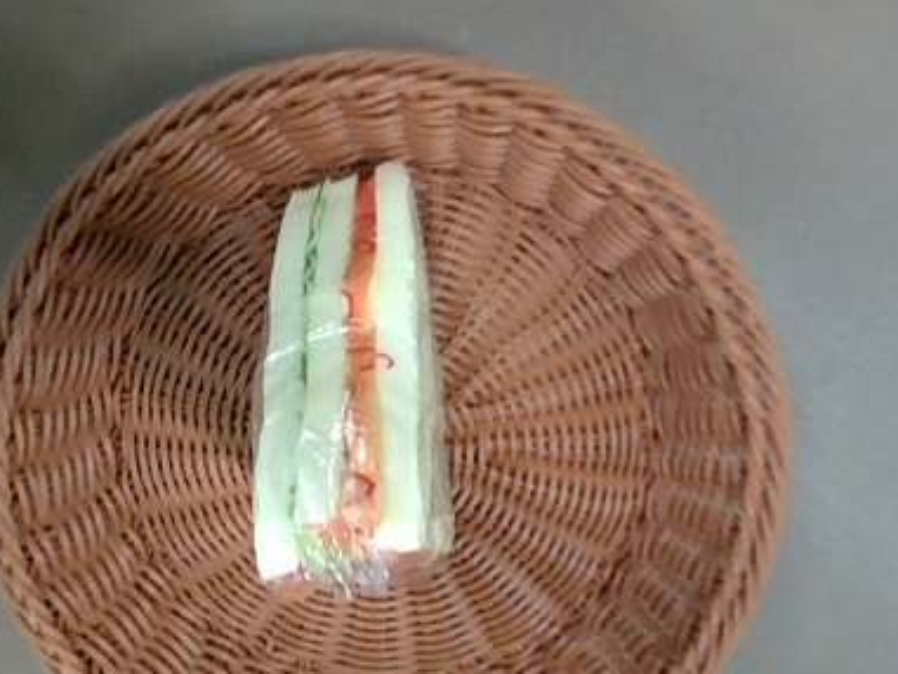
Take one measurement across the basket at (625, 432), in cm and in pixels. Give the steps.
Actual size ≈ 29.5 cm
Edge pixels: (43, 661), (712, 221)
Apparent size = √((712 - 43)² + (661 - 221)²) = 801 px
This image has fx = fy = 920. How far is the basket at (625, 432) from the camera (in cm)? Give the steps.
Distance = focal length × actual size / apparent size = 920 × 29.5 / 801 = 33.9 cm
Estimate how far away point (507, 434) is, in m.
0.364
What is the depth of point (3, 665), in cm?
40.3
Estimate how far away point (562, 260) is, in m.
0.360
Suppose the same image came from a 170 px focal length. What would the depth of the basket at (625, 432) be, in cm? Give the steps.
Distance = focal length × actual size / apparent size = 170 × 29.5 / 801 = 6.3 cm
